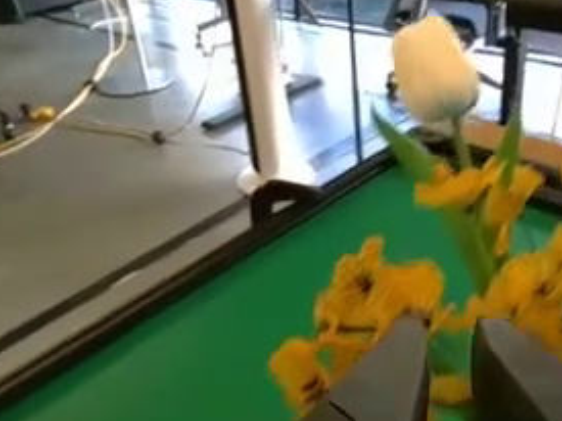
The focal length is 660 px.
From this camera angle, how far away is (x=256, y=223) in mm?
787

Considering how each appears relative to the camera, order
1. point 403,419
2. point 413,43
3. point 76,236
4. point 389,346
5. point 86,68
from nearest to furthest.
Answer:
point 403,419 → point 389,346 → point 413,43 → point 76,236 → point 86,68

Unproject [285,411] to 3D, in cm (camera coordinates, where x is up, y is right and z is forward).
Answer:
(-15.9, 0.5, 52.3)

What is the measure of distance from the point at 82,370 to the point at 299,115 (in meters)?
3.018

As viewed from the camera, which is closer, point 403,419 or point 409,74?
point 403,419

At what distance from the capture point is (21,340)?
215.6cm

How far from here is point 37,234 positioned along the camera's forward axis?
8.945 ft

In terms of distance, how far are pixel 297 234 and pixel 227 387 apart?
23.8 cm

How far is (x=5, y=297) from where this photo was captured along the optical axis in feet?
7.772

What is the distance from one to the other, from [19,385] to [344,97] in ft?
10.731

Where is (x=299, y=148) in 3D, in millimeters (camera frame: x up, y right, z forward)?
(297, 100, 3211)

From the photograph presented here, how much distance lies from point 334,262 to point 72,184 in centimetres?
255.9

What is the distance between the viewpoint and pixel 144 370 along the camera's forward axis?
1.911 ft

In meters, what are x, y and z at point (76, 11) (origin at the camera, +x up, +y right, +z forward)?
(1.539, -1.553, 5.424)

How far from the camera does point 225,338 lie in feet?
1.994

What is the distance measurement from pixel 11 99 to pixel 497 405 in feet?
14.019

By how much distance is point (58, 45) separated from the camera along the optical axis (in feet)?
15.913

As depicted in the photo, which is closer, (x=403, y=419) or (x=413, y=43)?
(x=403, y=419)

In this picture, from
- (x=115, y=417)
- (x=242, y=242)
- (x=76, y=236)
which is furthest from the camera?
(x=76, y=236)

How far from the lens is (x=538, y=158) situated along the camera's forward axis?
0.835 m

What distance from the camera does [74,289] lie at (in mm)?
2372
